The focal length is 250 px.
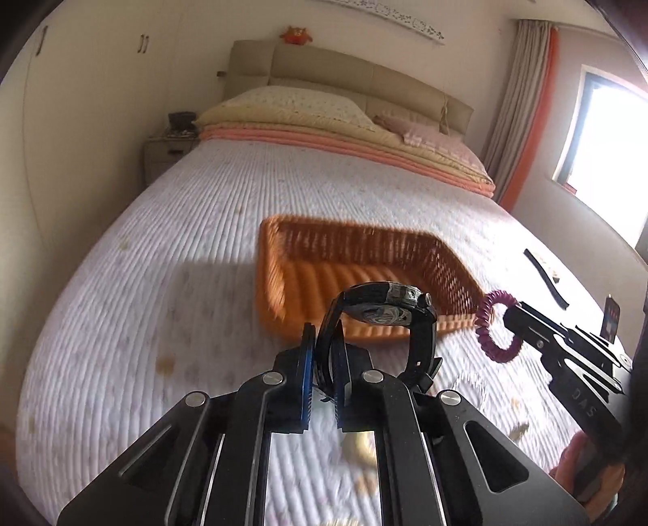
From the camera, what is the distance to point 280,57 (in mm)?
1146

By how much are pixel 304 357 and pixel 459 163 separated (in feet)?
5.008

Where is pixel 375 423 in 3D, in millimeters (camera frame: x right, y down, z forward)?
(17, 51, 69)

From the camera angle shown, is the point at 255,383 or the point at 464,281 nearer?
the point at 255,383

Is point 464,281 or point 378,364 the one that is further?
point 464,281

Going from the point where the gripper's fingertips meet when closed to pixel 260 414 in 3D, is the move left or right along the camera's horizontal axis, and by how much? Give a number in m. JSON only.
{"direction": "left", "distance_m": 0.018}

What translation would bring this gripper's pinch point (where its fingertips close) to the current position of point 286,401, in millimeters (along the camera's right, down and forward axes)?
(-12, 8, -59)

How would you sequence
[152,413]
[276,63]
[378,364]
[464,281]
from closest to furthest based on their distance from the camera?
[152,413]
[378,364]
[464,281]
[276,63]

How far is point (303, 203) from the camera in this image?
0.518m

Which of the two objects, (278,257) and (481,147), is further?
(481,147)

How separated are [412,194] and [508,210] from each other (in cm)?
161.5

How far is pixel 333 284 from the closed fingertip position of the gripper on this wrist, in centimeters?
18.5

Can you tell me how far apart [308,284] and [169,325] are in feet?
0.564

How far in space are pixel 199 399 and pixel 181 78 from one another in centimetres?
206.8

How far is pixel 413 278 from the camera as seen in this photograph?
0.370 m

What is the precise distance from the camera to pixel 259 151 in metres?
0.822

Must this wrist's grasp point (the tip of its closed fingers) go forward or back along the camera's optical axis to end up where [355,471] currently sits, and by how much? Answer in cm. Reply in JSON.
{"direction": "forward", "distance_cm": 2.5}

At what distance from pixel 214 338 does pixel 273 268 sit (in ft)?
0.318

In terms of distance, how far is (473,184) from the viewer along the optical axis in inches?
50.76

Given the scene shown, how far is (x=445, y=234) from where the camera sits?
589mm

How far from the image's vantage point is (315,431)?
18.0 centimetres

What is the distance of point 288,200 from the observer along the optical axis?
1.691 ft

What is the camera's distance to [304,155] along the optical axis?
0.894 m

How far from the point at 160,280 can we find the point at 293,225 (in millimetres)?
190

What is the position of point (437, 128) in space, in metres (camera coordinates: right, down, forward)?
(0.886, -1.095, 1.584)

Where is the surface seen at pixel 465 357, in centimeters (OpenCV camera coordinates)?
(18.8, 11.9, 27.7)

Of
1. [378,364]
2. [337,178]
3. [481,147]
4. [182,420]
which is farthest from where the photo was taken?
[481,147]
